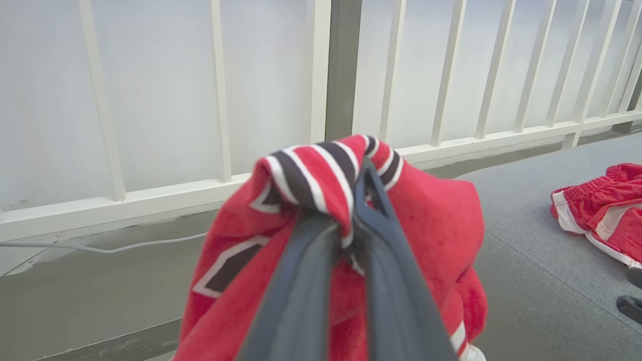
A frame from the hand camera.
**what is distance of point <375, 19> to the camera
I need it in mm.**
Maybe 885 mm.

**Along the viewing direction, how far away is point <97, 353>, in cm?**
That's 58.2 cm.

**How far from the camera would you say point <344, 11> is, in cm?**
Close to 82.2 cm.

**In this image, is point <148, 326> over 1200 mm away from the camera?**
no

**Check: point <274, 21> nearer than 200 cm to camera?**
yes

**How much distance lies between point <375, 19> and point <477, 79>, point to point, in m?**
It's about 0.430 m.

